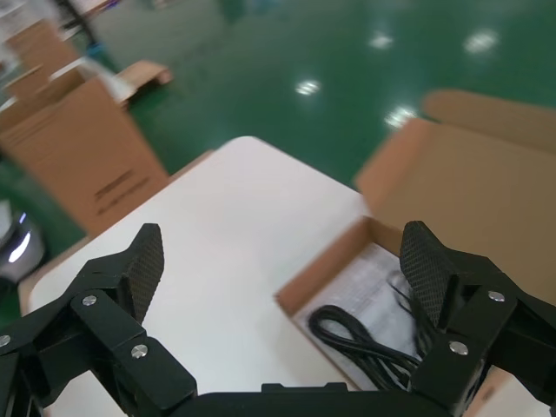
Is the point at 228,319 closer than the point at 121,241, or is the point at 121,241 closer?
the point at 228,319

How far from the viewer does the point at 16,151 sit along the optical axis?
1221 millimetres

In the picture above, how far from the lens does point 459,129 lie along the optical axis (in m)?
0.543

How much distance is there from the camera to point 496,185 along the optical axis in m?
0.480

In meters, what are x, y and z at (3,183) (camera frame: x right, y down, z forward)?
(-2.413, -0.218, 3.204)

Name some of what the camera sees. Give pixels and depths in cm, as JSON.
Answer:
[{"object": "large cardboard carton", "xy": [77, 152], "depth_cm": 135.9}, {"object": "box", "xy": [325, 265], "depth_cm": 53.1}]

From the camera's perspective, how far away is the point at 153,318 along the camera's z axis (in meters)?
0.617

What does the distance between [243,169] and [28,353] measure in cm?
72.4

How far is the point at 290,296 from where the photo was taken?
51.3 cm

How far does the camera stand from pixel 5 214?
2047 mm

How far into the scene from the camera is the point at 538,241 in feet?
1.392

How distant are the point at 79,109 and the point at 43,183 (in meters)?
0.305

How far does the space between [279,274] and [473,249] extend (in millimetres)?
269

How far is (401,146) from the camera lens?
1.812ft

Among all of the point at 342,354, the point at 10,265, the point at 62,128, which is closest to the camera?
the point at 342,354

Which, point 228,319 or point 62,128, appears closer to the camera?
point 228,319

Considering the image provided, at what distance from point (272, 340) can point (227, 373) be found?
75 millimetres

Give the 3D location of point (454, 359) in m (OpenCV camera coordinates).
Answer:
(0.037, 0.031, 0.080)
